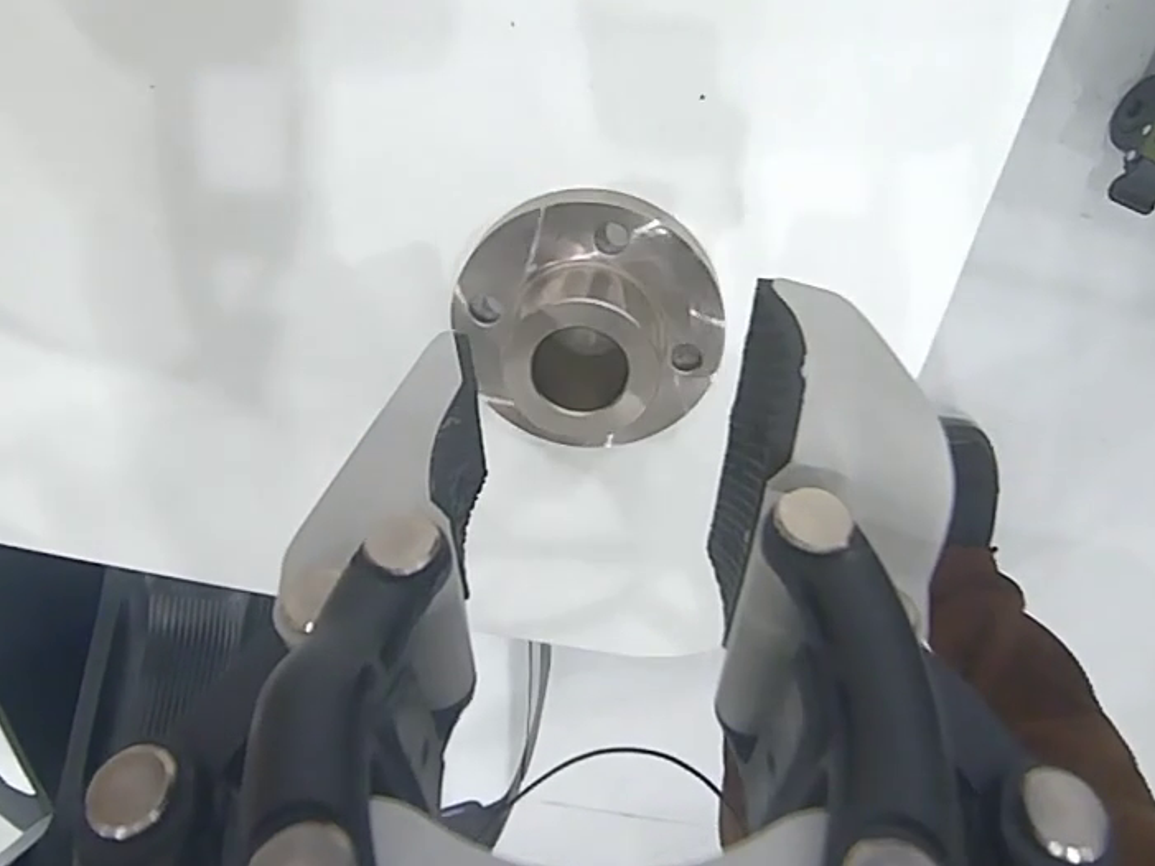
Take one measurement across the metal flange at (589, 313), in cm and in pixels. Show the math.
Actual size ≈ 5.3 cm
Opposite edges: (540, 196), (642, 440)
Apparent size = sqrt((642 - 540)^2 + (440 - 196)^2) = 264 px
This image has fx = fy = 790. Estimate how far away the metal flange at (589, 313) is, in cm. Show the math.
Distance from the camera = focal length * actual size / apparent size = 790 * 5.3 / 264 = 15.9 cm
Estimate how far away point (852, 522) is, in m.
0.088
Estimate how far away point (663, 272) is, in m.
0.152
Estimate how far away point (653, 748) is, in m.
1.212
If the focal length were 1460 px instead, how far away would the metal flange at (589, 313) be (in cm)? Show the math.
Distance from the camera = focal length * actual size / apparent size = 1460 * 5.3 / 264 = 29.3 cm
